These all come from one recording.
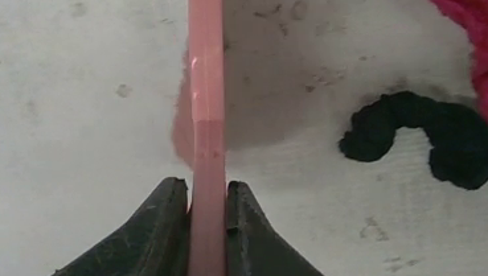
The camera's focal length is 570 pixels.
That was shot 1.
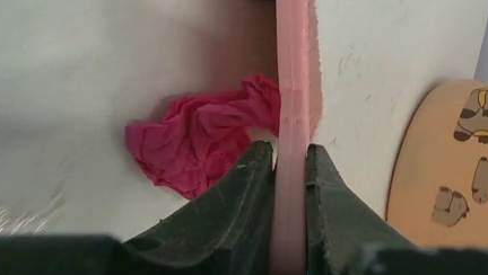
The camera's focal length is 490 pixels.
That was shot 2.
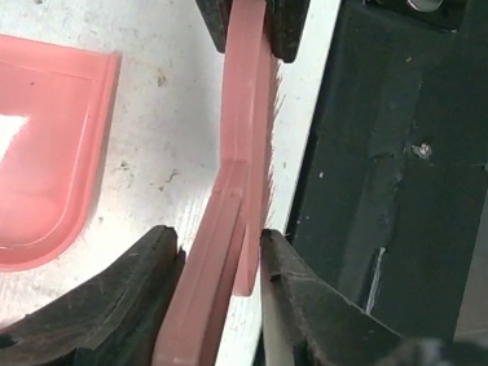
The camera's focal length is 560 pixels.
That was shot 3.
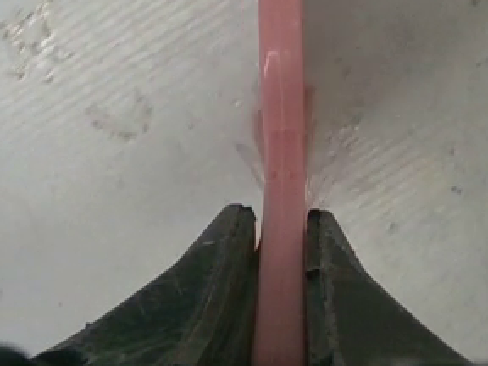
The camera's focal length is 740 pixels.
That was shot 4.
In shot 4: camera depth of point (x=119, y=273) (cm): 31.2
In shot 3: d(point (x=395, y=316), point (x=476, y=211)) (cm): 9.3
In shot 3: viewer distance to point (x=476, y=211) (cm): 39.1
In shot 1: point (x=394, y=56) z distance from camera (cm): 25.0
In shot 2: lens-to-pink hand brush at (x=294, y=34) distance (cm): 13.8
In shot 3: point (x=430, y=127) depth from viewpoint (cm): 37.9
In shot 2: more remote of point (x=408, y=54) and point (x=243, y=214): point (x=408, y=54)
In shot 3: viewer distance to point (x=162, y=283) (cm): 11.3
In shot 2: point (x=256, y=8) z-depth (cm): 22.4
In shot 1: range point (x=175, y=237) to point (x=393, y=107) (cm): 16.8
